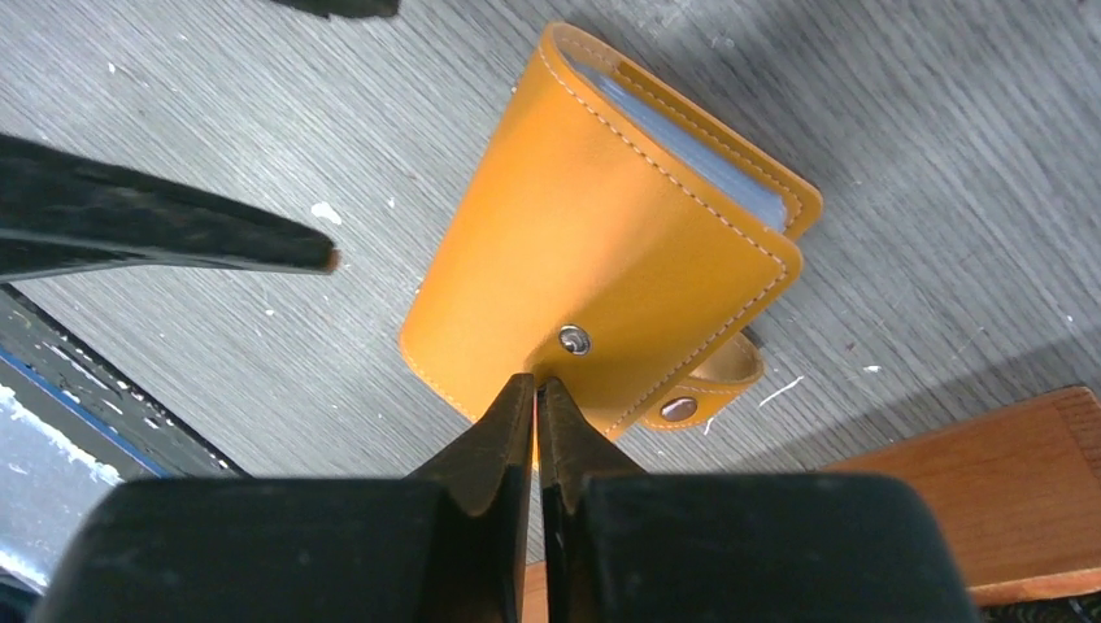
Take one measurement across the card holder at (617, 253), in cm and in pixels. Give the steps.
True size ≈ 7.0 cm
Edges: (467, 196), (740, 328)
Size in pixels = √((740 - 467)² + (328 - 196)²) = 303 px
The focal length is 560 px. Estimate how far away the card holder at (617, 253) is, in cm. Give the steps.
Depth = focal length × true size / size in pixels = 560 × 7.0 / 303 = 12.9 cm
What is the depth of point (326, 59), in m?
0.153
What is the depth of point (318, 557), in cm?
3.1
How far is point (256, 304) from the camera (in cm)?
22.3
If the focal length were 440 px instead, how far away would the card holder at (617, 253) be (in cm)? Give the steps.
Depth = focal length × true size / size in pixels = 440 × 7.0 / 303 = 10.2 cm
